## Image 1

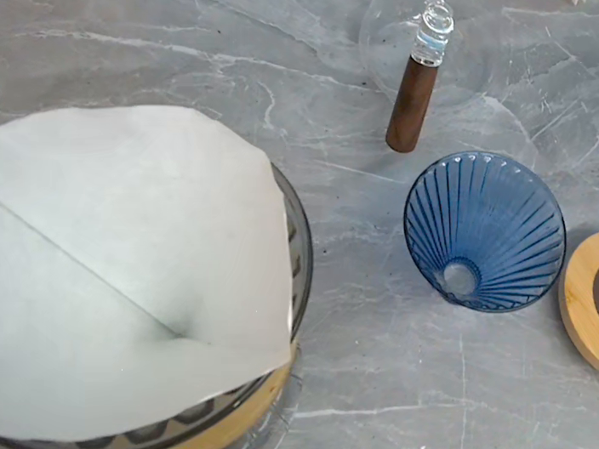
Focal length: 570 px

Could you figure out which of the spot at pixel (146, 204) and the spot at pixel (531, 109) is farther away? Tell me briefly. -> I think the spot at pixel (531, 109).
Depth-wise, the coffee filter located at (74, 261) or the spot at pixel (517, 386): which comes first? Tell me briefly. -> the coffee filter located at (74, 261)
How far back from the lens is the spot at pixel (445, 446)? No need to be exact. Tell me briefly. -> Depth: 34 centimeters.
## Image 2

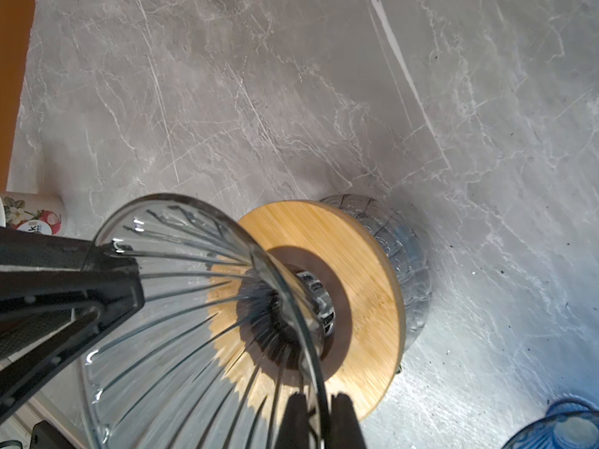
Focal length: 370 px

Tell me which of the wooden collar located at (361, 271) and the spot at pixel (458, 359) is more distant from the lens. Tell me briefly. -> The spot at pixel (458, 359), by depth.
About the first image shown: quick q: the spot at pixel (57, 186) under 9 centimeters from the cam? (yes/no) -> No.
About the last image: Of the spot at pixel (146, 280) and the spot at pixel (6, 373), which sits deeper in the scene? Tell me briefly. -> My answer is the spot at pixel (146, 280).
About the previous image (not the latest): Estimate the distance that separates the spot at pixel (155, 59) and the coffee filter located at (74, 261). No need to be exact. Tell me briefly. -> Around 26 centimeters, point to point.
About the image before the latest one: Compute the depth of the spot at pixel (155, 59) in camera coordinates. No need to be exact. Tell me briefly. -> Approximately 47 centimeters.
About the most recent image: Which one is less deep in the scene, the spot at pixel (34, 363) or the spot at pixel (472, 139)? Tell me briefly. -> Looks like the spot at pixel (34, 363).
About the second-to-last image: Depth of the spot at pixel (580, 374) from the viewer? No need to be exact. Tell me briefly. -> I'd say 35 centimeters.
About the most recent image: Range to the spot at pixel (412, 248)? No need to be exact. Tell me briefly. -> Approximately 25 centimeters.
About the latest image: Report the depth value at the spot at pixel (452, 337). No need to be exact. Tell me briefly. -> Estimated at 24 centimeters.
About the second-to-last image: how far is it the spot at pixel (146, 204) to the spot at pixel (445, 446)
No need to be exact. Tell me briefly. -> I'd say 22 centimeters.
